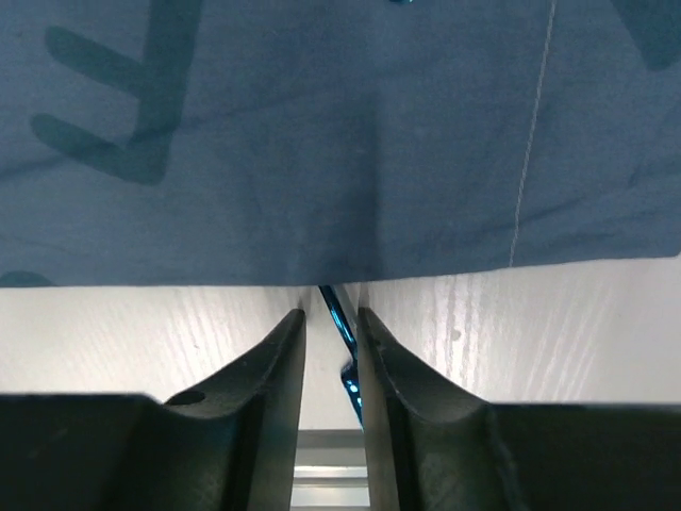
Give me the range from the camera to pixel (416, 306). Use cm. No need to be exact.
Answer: 14 centimeters
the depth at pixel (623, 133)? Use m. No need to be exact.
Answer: 0.11 meters
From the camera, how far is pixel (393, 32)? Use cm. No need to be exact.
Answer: 10 centimeters
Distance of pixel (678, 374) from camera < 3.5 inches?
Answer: no
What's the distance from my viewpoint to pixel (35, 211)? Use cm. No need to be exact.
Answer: 13 centimeters
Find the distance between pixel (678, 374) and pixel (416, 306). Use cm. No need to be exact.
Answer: 11 centimeters
